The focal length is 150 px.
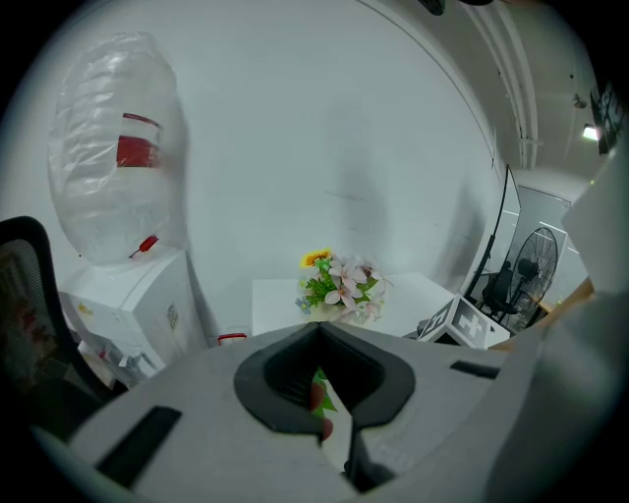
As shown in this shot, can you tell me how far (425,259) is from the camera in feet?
2.88

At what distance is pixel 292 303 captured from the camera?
392 millimetres

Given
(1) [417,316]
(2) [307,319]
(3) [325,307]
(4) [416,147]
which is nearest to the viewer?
(3) [325,307]

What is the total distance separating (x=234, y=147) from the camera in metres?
0.34

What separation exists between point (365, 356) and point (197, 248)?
21.10 inches

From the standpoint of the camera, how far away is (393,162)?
532 mm

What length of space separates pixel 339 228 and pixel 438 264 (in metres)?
1.03

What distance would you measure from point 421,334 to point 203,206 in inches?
22.66

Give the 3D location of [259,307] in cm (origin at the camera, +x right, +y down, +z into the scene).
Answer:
(-14.3, 14.5, 35.3)

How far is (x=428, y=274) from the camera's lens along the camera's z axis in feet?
3.21

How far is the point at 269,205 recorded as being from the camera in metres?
0.44

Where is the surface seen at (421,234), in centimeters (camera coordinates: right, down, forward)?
(61.4, -9.4, 76.1)

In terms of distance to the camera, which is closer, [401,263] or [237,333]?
[237,333]

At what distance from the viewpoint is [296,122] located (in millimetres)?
370

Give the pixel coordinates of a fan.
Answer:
(536,265)

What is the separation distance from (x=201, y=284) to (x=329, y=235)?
505 mm

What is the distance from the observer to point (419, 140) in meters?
0.53

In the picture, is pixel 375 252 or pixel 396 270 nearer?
pixel 375 252
